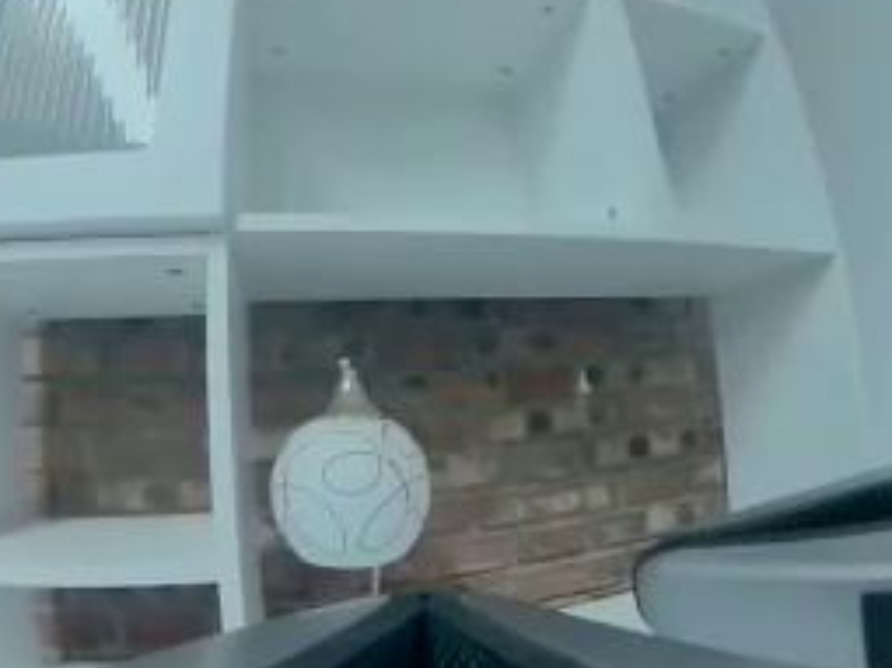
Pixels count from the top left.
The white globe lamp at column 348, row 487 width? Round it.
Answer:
roughly 12 centimeters
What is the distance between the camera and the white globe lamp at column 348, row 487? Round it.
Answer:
roughly 37 centimeters
